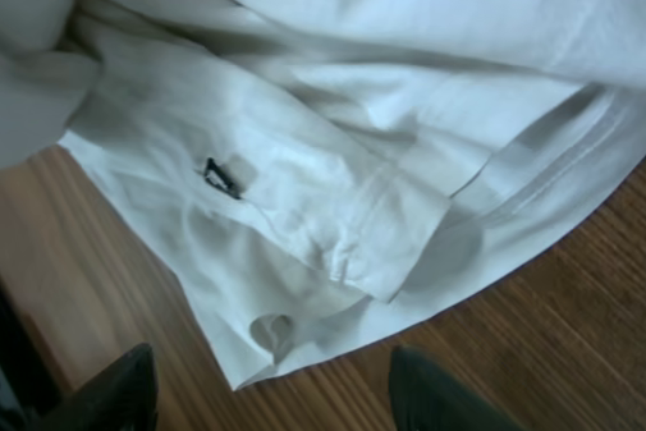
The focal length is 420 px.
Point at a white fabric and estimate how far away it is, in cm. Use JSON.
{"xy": [424, 119], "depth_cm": 12.3}
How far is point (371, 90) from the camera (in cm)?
13.3
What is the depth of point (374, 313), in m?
0.163
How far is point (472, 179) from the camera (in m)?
0.123
